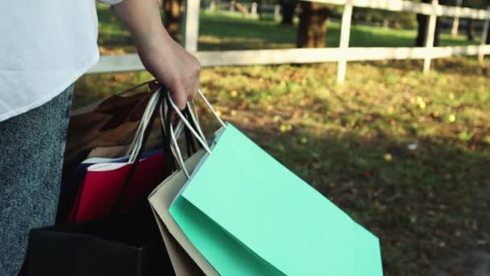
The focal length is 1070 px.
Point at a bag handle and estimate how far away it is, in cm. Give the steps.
Location: (192, 130)
Edge pixels: (184, 173), (200, 89)
Span in the image = sqrt((200 - 184)^2 + (173 - 89)^2) = 86 px
True span: about 13.3 cm
Distance = focal length * true span / span in the image = 1070 * 13.3 / 86 = 165.5 cm
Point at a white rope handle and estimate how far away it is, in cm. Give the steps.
Location: (143, 127)
Edge pixels: (129, 161), (159, 88)
Span in the image = sqrt((159 - 129)^2 + (161 - 88)^2) = 79 px
True span: about 12.7 cm
Distance = focal length * true span / span in the image = 1070 * 12.7 / 79 = 172.0 cm
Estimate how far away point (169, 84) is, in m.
1.663
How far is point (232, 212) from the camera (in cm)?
162.6
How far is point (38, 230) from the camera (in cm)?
157.2
